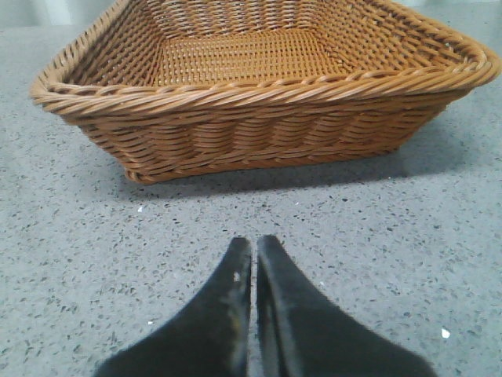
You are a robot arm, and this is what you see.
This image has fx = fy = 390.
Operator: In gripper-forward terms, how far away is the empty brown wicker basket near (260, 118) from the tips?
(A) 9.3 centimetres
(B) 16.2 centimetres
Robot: (A)
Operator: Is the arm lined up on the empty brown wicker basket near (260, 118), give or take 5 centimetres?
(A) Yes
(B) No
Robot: (A)
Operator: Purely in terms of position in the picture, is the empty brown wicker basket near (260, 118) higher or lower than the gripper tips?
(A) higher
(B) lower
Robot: (A)
